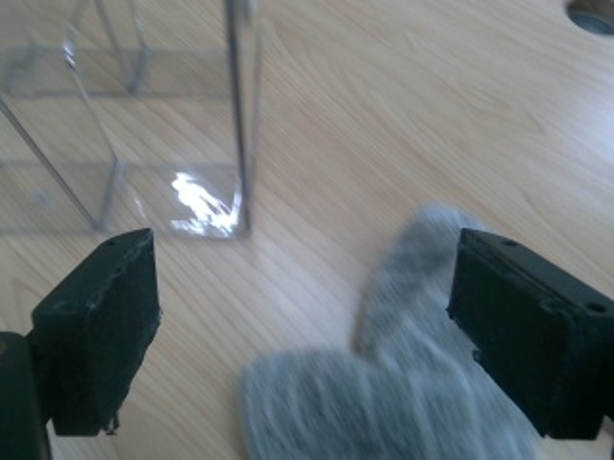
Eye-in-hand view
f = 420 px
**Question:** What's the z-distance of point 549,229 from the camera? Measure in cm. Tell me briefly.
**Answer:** The camera sees point 549,229 at a depth of 23.9 cm.

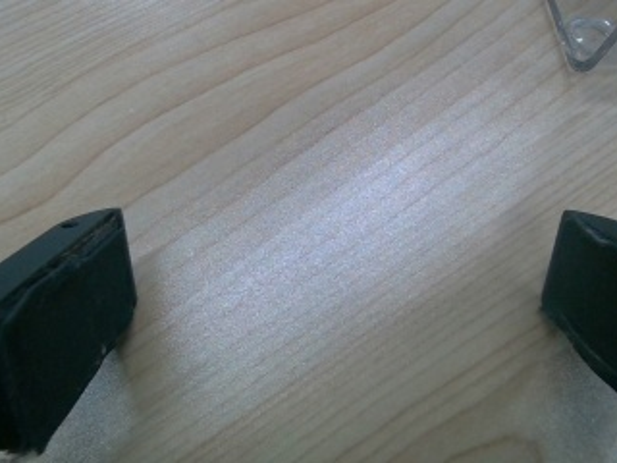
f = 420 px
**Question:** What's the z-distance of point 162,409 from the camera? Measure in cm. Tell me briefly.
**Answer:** The camera sees point 162,409 at a depth of 8.8 cm.

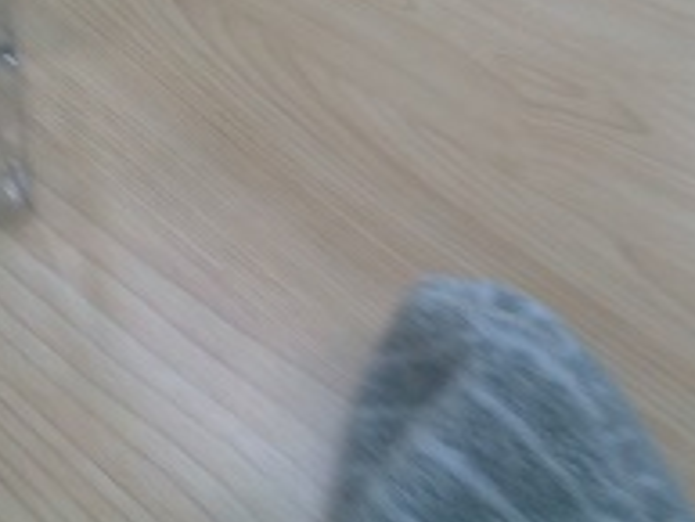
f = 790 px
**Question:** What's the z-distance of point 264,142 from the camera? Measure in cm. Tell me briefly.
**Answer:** The camera sees point 264,142 at a depth of 27.4 cm.

